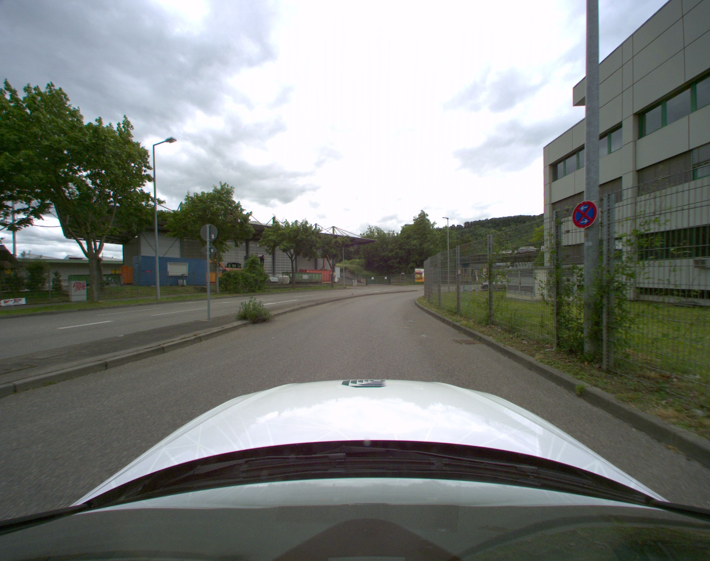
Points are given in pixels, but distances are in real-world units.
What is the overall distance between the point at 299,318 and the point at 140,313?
27.6 ft

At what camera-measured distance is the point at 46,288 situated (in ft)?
65.2

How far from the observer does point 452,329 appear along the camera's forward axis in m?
8.01

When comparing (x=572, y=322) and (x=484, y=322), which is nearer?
(x=572, y=322)

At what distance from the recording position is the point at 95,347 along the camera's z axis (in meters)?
5.55

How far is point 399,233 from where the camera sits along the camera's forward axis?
69.7m

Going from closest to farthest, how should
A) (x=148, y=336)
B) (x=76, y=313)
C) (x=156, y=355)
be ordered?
1. (x=156, y=355)
2. (x=148, y=336)
3. (x=76, y=313)

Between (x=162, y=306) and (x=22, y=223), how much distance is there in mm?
10672

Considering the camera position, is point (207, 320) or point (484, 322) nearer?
point (484, 322)

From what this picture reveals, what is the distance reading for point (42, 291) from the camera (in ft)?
64.0

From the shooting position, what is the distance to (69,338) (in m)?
7.08

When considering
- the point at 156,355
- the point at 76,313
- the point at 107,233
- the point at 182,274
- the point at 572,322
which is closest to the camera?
the point at 572,322

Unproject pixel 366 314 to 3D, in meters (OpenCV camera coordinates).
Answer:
(0.30, 1.50, 11.42)

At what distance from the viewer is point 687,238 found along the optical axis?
47.6 ft

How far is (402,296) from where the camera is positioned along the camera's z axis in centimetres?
2480

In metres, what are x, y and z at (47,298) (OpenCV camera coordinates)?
(-21.74, 1.37, 18.50)

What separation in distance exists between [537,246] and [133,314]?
15.4 metres

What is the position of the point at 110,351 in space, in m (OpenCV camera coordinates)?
(-4.96, 1.42, 5.29)

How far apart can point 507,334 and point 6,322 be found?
18.0m

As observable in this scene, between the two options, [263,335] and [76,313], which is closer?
[263,335]

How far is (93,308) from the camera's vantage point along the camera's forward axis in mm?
15290

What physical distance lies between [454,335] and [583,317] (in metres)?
3.84

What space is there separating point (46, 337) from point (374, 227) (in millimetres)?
66533
